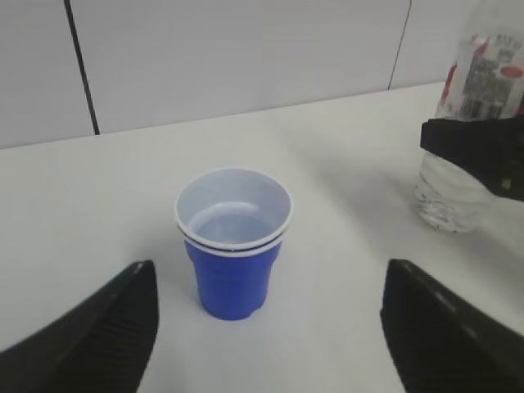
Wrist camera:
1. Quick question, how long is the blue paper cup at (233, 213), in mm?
99 mm.
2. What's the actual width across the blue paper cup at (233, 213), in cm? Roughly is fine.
6 cm.
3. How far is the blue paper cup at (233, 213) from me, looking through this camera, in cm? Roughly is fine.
28 cm.
